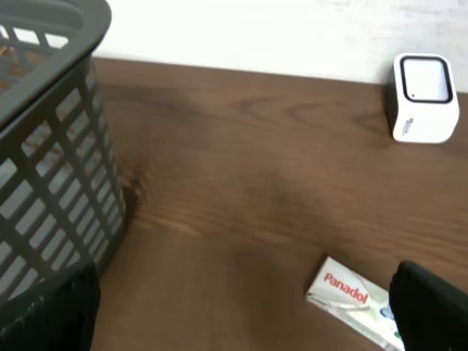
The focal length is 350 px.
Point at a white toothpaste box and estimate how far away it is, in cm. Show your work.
Location: (352, 298)
Edges: (351, 326), (376, 286)
Apparent size = √((376 − 351)² + (326 − 286)²) = 47 px
Real size ≈ 5.0 cm
Distance = focal length × real size / apparent size = 350 × 5.0 / 47 = 37.2 cm
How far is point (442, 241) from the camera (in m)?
0.435
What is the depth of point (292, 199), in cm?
47.5
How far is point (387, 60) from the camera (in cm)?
59.4
